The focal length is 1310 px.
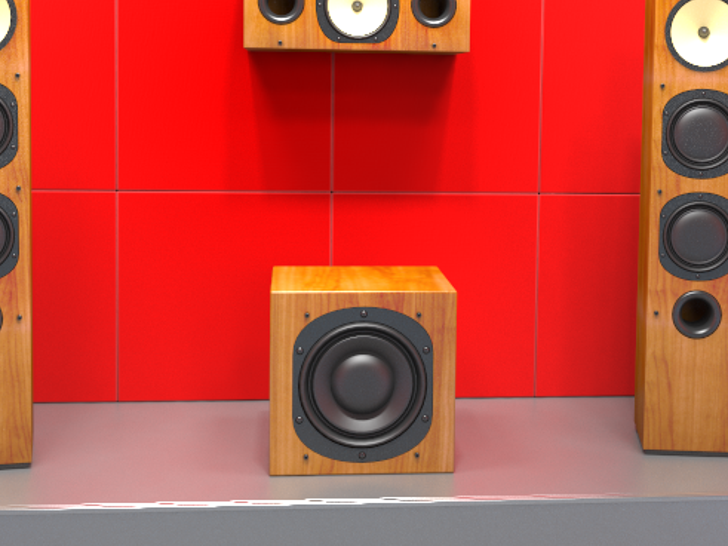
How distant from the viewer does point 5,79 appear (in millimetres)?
2521

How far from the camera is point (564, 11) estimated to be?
3092 millimetres

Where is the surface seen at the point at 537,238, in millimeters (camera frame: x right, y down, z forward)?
(420, -84, 3168)

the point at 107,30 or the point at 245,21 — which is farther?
the point at 107,30

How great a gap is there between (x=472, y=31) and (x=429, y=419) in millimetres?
1001

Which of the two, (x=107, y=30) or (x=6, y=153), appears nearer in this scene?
(x=6, y=153)

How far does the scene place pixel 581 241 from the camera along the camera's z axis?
10.4 feet

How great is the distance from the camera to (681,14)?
8.51ft

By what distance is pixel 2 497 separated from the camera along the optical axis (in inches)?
96.8

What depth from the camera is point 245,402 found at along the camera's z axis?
125 inches

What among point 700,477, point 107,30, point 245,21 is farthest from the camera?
point 107,30

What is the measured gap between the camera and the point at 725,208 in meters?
2.63

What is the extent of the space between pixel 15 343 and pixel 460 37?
3.70ft

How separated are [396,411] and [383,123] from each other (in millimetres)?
817

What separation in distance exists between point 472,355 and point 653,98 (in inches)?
33.9

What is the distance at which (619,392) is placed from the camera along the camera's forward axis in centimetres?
323

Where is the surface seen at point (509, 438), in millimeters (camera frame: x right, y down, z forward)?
(315, 356, 2856)

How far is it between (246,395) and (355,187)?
559 millimetres

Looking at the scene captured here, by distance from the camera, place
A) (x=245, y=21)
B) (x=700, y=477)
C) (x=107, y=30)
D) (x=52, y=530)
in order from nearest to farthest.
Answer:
(x=52, y=530)
(x=700, y=477)
(x=245, y=21)
(x=107, y=30)

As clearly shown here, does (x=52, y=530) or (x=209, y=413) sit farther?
(x=209, y=413)

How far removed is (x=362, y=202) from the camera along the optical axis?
10.3ft

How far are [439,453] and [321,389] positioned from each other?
265 mm

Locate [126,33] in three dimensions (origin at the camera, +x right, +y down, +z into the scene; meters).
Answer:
(-0.55, -0.55, 3.05)
